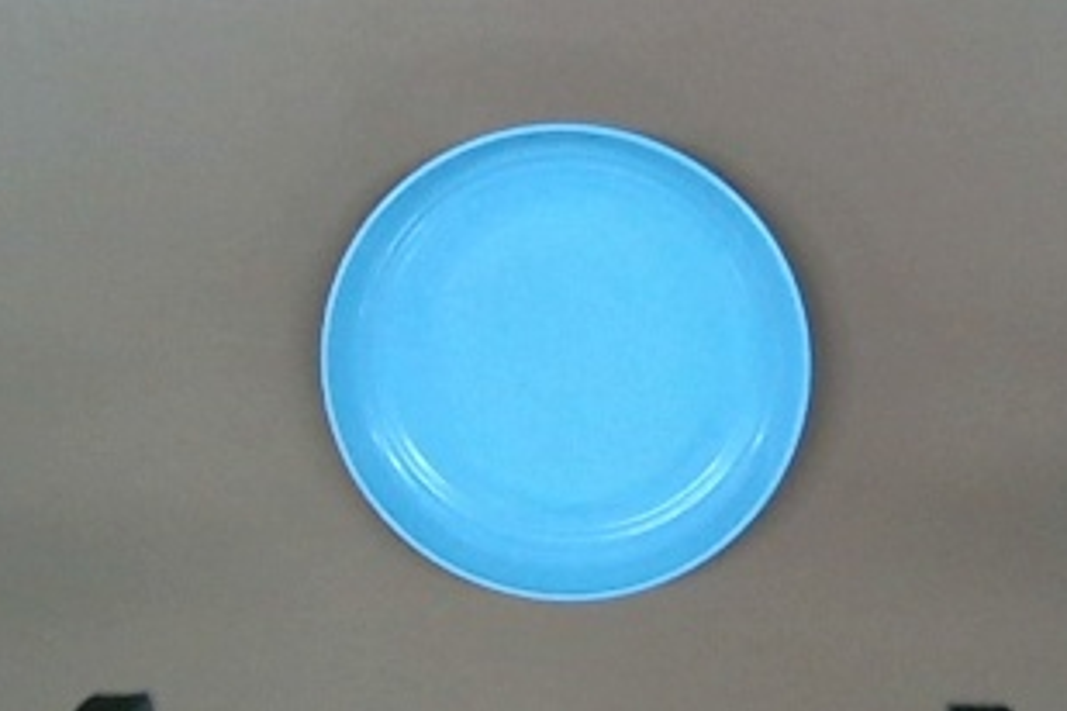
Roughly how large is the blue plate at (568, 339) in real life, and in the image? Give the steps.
True size ≈ 20.1 cm
Edges: (322, 362), (809, 362)
Apparent size = 809 - 322 = 487 px
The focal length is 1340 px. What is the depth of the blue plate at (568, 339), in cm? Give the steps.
Depth = focal length * true size / apparent size = 1340 * 20.1 / 487 = 55.3 cm
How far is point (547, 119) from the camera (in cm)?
55.4
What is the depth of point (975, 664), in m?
0.589
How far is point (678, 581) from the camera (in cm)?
58.5
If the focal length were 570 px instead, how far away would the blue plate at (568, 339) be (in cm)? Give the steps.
Depth = focal length * true size / apparent size = 570 * 20.1 / 487 = 23.5 cm
